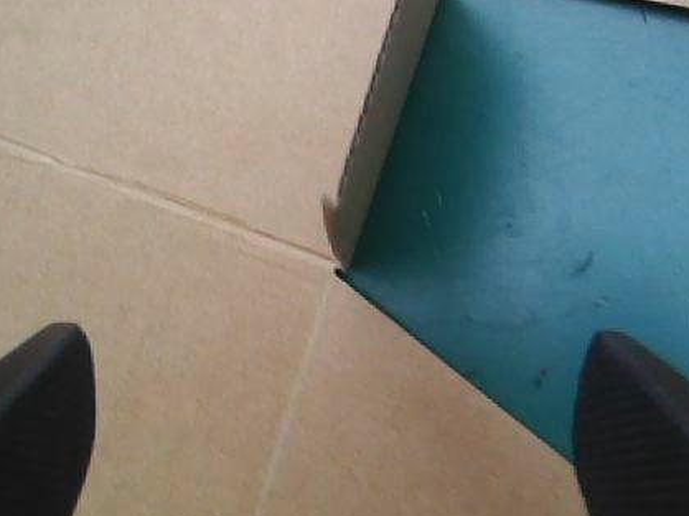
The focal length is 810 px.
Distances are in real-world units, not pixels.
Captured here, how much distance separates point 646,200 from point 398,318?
0.251 feet

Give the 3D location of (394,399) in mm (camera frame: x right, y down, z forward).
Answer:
(14, 40, 239)

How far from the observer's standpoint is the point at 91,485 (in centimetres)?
26.7

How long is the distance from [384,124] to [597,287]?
0.241ft

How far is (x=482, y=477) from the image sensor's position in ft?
0.754

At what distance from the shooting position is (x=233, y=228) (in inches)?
10.24

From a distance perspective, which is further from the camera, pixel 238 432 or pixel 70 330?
pixel 238 432

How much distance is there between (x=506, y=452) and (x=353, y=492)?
0.148ft

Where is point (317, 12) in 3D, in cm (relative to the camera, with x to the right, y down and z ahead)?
(-0.9, -8.0, 25.8)

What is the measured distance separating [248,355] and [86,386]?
0.441 ft

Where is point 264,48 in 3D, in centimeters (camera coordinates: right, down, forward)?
(-2.6, -6.9, 26.3)

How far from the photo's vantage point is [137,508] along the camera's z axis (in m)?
0.261

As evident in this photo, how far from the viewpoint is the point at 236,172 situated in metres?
0.262

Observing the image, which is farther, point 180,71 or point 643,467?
point 180,71

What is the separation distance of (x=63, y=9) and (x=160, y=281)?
0.362 ft

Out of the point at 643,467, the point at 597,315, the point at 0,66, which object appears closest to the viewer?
the point at 643,467

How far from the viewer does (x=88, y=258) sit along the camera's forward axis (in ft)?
0.906

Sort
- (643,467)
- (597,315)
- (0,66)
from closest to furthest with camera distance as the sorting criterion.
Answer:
(643,467) < (597,315) < (0,66)

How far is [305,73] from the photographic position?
0.844 ft

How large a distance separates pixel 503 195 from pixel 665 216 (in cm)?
4.3

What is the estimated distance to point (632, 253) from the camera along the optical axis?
0.223 metres

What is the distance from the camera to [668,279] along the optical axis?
0.220 meters

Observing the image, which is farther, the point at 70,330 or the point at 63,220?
the point at 63,220
